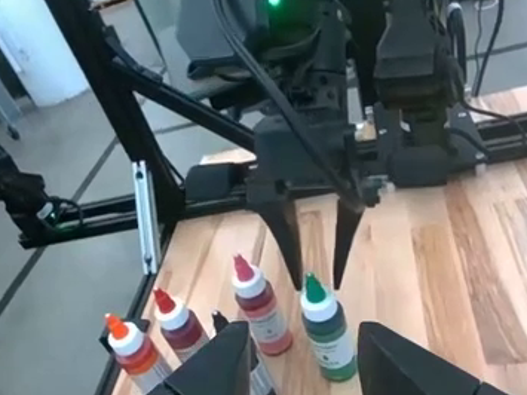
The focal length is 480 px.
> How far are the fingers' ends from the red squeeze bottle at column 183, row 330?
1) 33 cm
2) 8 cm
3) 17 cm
1)
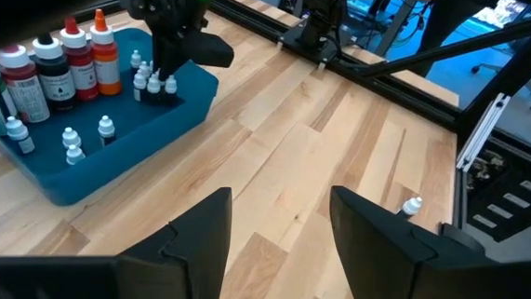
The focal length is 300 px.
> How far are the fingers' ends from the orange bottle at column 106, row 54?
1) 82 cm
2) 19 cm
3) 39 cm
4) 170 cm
3)
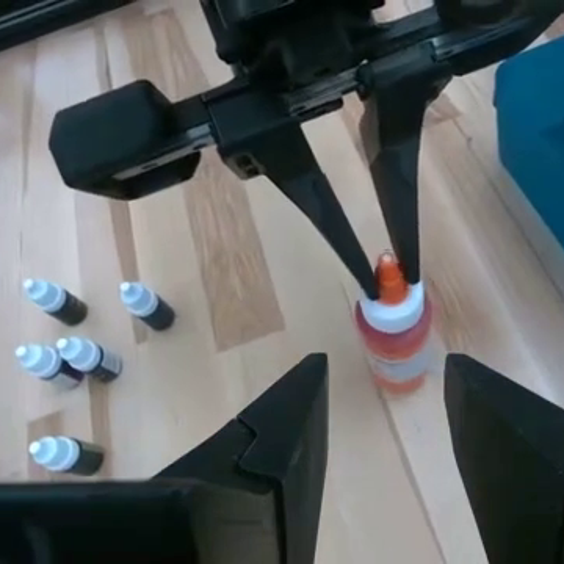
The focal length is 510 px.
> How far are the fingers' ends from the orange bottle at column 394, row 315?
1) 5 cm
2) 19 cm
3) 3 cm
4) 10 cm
4)
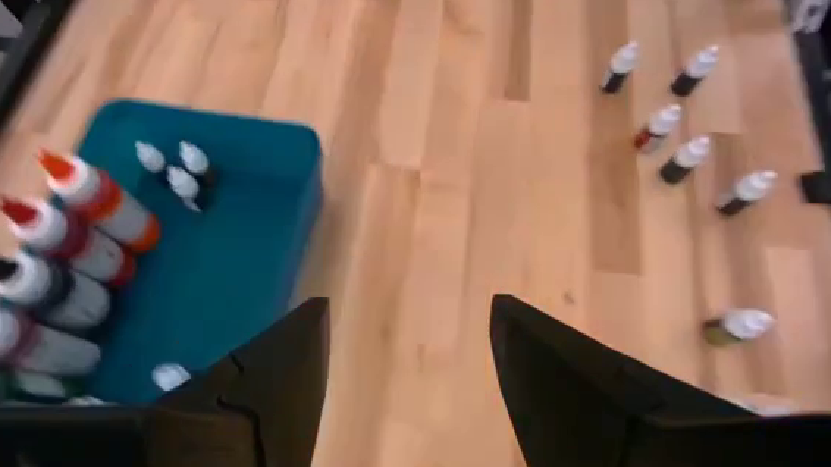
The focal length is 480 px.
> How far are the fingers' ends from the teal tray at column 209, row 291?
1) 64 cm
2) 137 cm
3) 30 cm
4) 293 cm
3)
